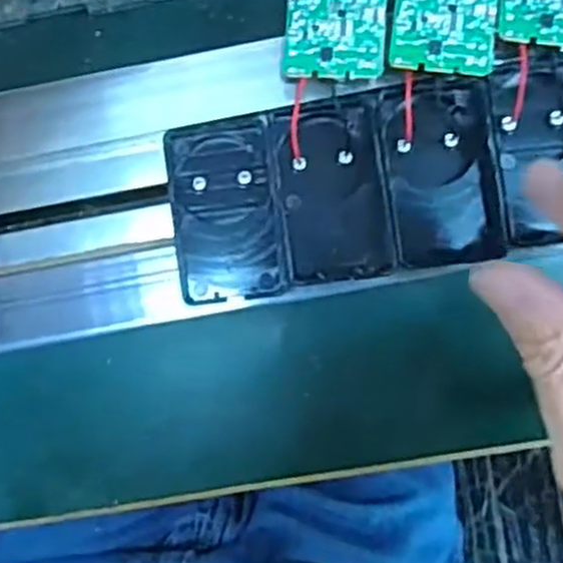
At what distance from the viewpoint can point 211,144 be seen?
0.323 metres

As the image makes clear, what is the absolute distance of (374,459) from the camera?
40.1 centimetres

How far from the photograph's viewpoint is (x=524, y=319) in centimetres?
22.9

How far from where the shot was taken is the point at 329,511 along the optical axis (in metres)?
0.510

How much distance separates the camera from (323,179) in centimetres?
33.1

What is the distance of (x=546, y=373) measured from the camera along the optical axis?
23.2 cm

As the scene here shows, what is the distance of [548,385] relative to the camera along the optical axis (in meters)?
0.232

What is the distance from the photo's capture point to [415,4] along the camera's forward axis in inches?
11.73

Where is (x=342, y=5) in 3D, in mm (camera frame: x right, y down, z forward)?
(23, -107, 299)

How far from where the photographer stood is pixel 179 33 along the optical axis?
388mm
